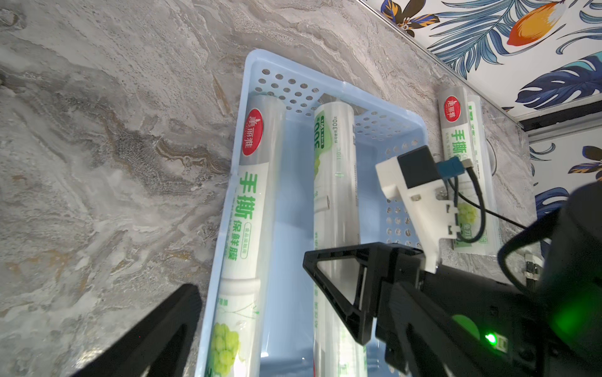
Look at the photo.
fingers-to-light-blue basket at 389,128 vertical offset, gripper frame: up 0.010m
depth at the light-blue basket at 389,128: 0.302m
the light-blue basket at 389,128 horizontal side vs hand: right
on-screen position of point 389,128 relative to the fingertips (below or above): above
